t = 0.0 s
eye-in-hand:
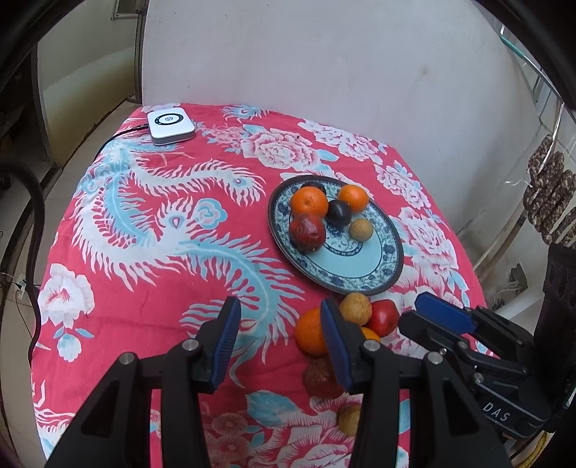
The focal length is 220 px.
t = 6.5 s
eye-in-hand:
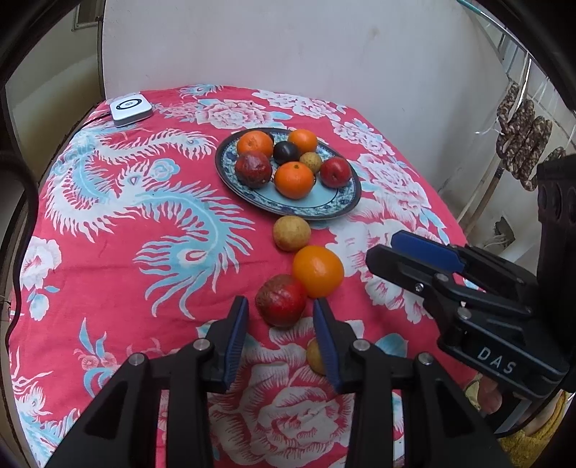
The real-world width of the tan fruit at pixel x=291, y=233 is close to 2.7 cm.
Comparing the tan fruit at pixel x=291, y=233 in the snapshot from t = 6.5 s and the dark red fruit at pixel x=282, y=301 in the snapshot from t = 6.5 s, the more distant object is the tan fruit.
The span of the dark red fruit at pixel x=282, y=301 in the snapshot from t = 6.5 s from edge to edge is 2.8 cm.
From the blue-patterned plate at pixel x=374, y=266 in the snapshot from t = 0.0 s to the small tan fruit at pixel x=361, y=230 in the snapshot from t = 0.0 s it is 3.9 cm.
